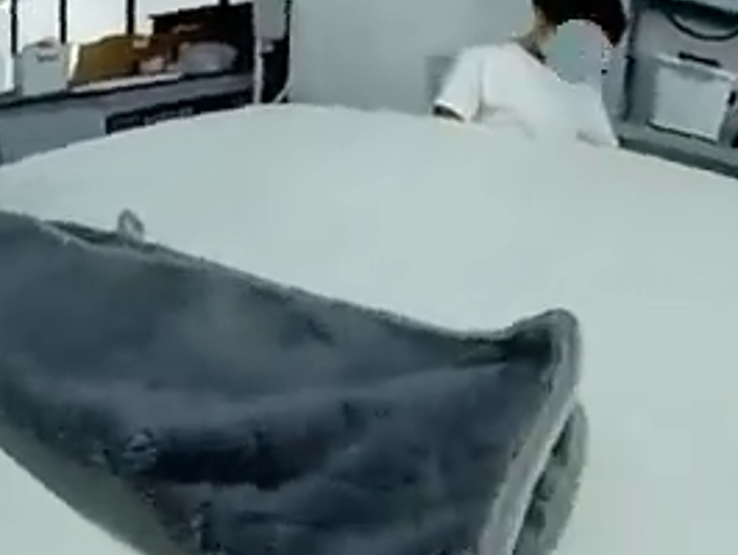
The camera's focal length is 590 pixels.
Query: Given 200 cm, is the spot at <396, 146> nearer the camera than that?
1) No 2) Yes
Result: 2
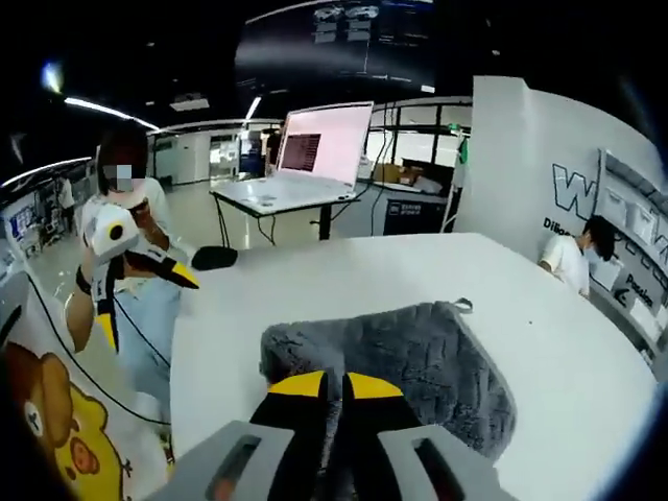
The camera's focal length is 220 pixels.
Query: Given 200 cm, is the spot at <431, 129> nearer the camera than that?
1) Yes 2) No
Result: 2
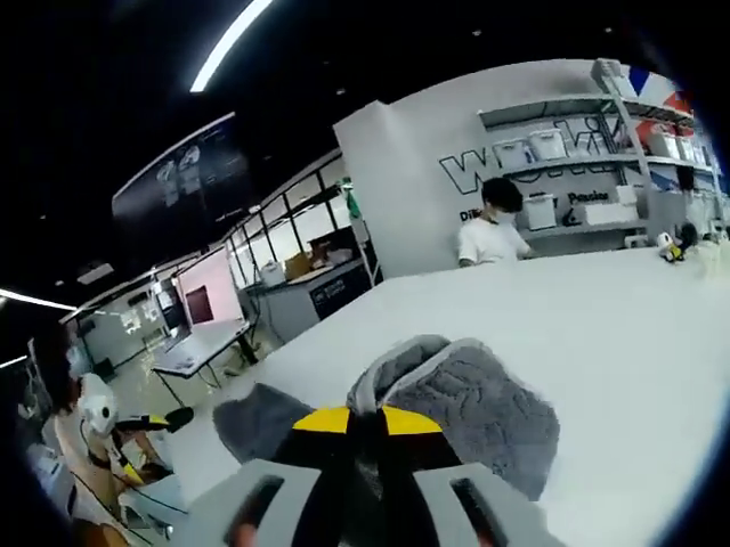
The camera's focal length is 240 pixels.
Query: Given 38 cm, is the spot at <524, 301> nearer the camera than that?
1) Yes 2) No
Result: 2
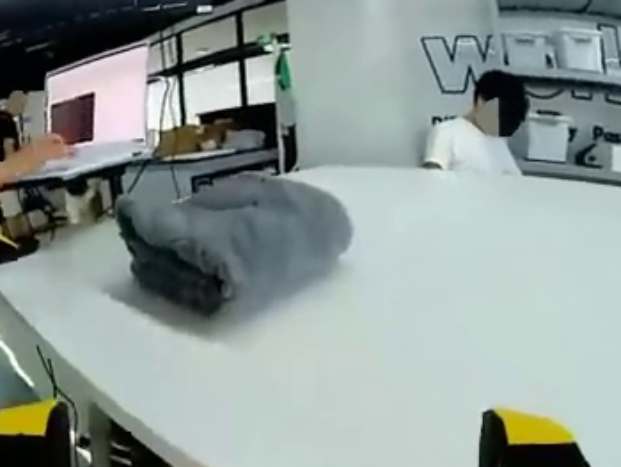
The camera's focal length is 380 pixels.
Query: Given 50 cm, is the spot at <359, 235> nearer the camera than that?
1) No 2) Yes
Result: 2
